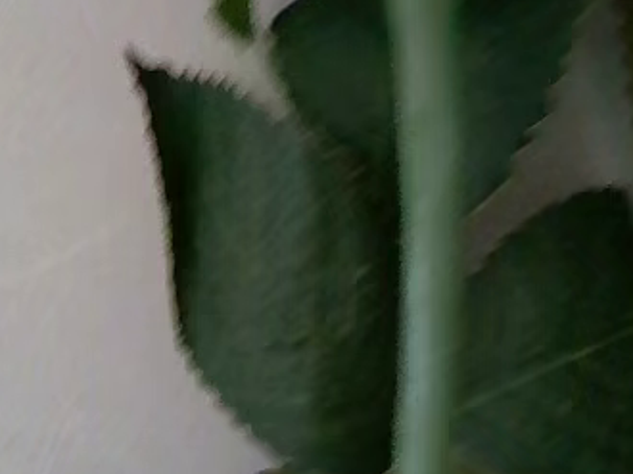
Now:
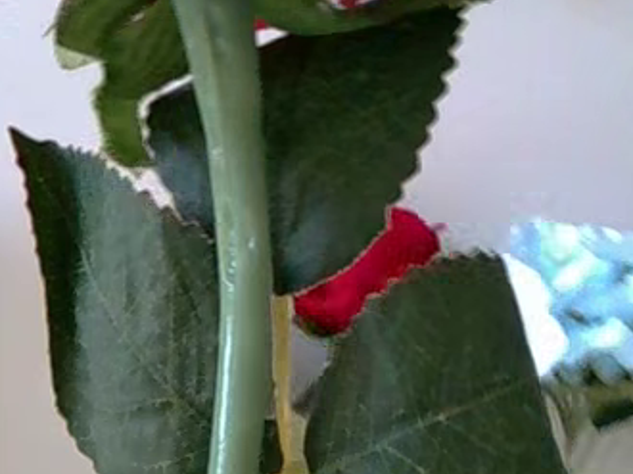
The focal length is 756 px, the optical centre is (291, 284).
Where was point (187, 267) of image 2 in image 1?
moved
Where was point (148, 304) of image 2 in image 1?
moved
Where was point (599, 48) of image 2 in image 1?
out of view
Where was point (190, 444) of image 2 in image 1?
moved
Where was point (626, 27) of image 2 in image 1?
out of view
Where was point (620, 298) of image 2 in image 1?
out of view
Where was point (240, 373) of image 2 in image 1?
moved
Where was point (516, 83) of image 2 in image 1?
out of view
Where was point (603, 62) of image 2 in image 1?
out of view
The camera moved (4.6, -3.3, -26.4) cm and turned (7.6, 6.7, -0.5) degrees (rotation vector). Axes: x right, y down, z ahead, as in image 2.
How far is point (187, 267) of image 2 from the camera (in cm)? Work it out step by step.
In image 1: it moved, so can't triangulate
Depth by eye ≈ 9.0 cm
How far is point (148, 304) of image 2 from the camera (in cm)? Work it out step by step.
In image 1: it moved, so can't triangulate
Depth by eye ≈ 9.1 cm
